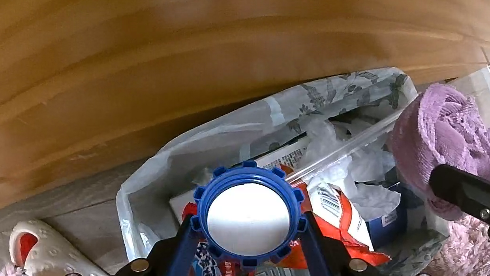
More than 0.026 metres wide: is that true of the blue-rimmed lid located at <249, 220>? Yes
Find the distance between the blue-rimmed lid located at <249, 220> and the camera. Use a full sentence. The camera is separated from the blue-rimmed lid located at <249, 220> by 0.113 metres.
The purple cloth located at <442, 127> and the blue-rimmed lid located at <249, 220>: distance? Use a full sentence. The distance of the purple cloth located at <442, 127> from the blue-rimmed lid located at <249, 220> is about 0.114 metres.
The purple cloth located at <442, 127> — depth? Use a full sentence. Seen from the camera, the purple cloth located at <442, 127> lies at a depth of 0.098 metres.
